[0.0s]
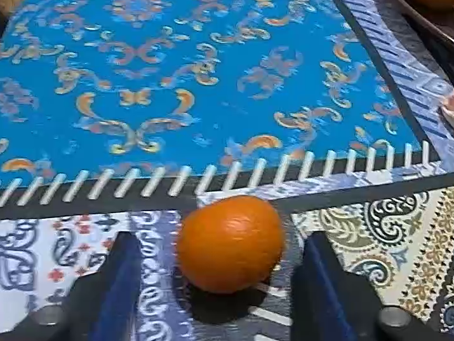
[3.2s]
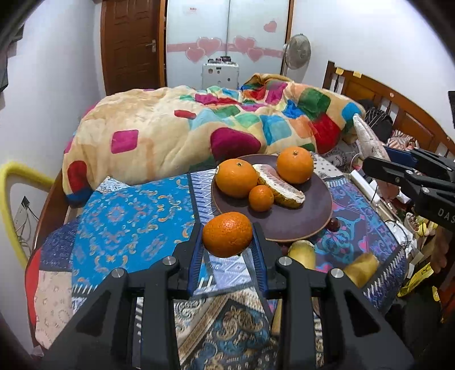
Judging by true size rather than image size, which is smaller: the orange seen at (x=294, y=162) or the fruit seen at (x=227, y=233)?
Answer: The fruit
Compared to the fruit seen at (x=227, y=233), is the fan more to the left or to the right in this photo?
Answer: Right
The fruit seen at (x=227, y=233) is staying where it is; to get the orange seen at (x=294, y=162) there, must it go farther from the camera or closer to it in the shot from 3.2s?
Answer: Closer
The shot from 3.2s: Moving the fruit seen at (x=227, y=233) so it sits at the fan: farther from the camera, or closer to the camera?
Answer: Farther
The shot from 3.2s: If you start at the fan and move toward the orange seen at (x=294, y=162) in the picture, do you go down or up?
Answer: Down
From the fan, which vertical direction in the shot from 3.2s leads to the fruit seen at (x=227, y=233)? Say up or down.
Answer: Down
